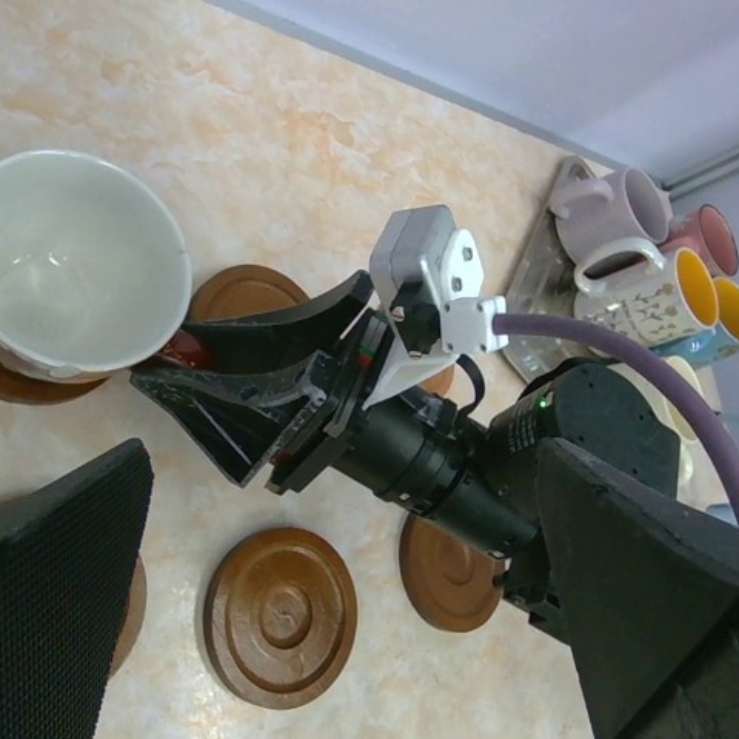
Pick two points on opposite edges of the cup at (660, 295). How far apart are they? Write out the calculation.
True size: about 14.4 cm
Endpoints: (575, 276), (718, 309)
Apparent size = sqrt((718 - 575)^2 + (309 - 276)^2) = 147 px
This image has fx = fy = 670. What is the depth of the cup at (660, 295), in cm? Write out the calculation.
Distance from the camera = focal length * true size / apparent size = 670 * 14.4 / 147 = 65.6 cm
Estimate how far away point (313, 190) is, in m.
0.542
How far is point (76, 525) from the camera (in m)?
0.107
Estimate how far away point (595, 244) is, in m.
0.723
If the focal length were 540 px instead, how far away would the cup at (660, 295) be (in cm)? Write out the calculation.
Distance from the camera = focal length * true size / apparent size = 540 * 14.4 / 147 = 52.9 cm
